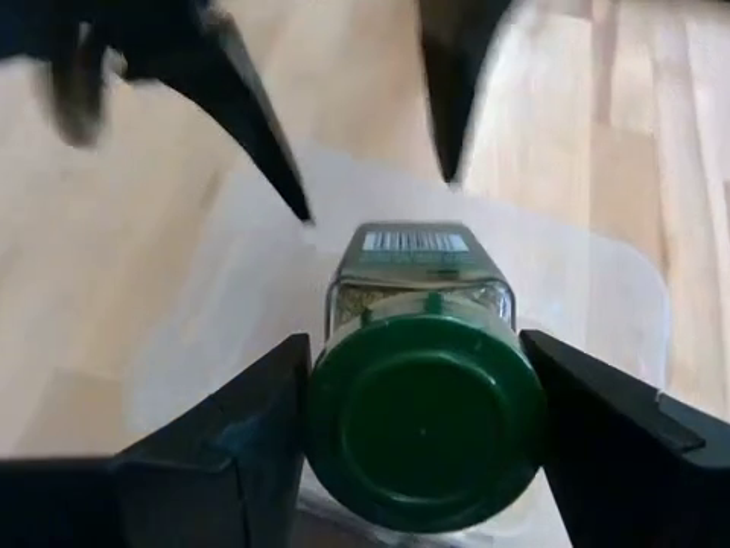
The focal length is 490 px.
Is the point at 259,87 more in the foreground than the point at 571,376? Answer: no
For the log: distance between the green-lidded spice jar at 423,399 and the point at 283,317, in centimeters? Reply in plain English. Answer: The green-lidded spice jar at 423,399 and the point at 283,317 are 20.2cm apart.
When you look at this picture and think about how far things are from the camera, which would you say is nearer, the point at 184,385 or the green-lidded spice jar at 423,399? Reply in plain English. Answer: Of the point at 184,385 and the green-lidded spice jar at 423,399, the lower depth value goes to the green-lidded spice jar at 423,399.
